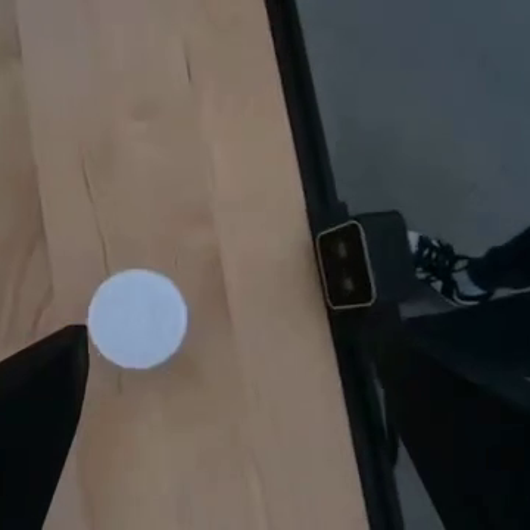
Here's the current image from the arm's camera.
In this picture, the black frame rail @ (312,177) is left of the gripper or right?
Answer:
Right
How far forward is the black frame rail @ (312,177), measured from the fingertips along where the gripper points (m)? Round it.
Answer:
0.20 m
